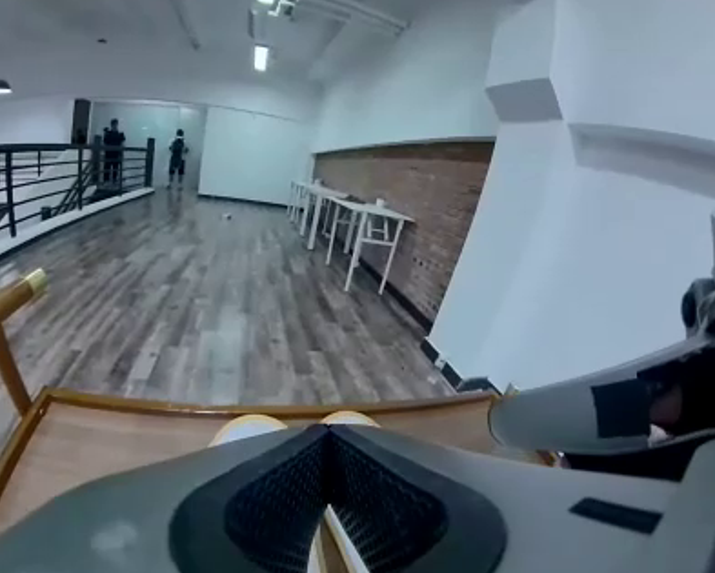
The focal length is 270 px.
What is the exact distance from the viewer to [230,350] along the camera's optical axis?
52.77 inches

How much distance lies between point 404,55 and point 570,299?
2.768 m

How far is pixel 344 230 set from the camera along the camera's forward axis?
3895 millimetres

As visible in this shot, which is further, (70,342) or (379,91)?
(379,91)

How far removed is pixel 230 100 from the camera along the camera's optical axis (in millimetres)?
4315

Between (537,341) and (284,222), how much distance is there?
4.286 metres

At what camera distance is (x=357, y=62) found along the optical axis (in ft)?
11.726

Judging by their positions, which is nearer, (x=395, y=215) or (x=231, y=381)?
(x=231, y=381)

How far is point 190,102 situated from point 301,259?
4056 millimetres

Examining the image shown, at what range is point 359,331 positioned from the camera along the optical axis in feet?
6.142

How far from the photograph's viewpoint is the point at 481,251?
4.871 ft

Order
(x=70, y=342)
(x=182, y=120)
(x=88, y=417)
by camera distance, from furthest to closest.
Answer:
(x=182, y=120) → (x=70, y=342) → (x=88, y=417)

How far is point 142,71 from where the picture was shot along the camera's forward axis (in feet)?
10.932

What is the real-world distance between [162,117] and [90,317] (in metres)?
4.811

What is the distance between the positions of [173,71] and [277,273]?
4696 mm

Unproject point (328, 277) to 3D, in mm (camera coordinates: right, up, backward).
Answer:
(-284, 90, -2700)

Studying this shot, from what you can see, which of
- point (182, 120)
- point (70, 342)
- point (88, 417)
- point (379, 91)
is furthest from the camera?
point (182, 120)

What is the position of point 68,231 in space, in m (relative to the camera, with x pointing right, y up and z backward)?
(-3.231, 0.651, -2.115)

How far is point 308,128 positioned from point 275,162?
985mm

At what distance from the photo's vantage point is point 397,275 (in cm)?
259.9

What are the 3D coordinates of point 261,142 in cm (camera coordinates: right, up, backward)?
(-185.0, 287.4, -489.7)

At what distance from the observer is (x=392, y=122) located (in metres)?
2.602

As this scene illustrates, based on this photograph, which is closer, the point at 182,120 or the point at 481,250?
the point at 481,250
